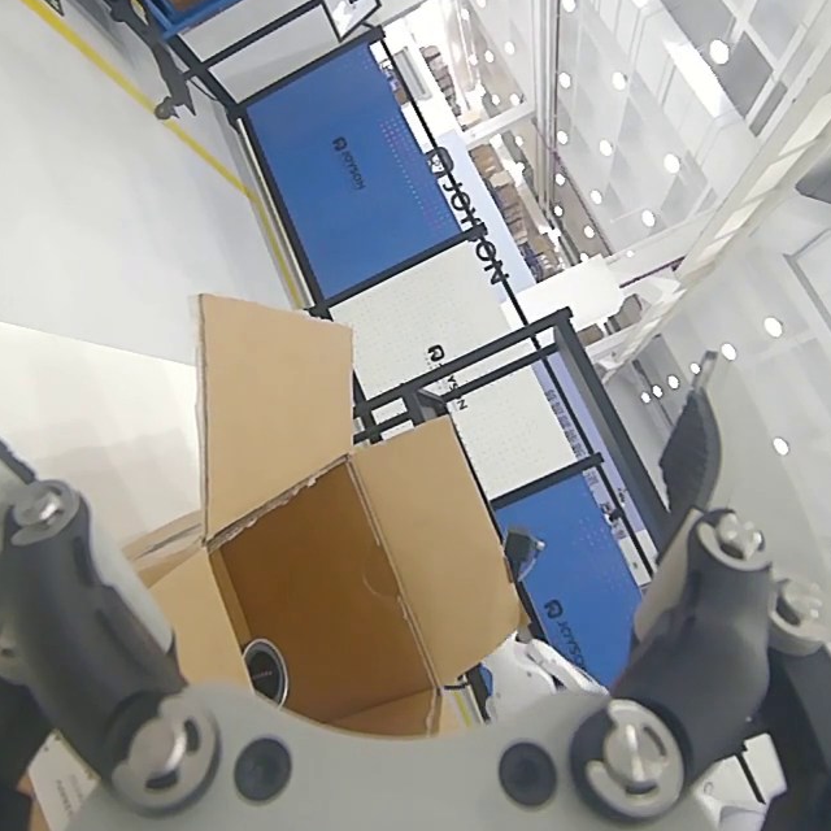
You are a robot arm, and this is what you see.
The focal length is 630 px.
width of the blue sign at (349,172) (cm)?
84.9 cm
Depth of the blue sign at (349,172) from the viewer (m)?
3.651 m
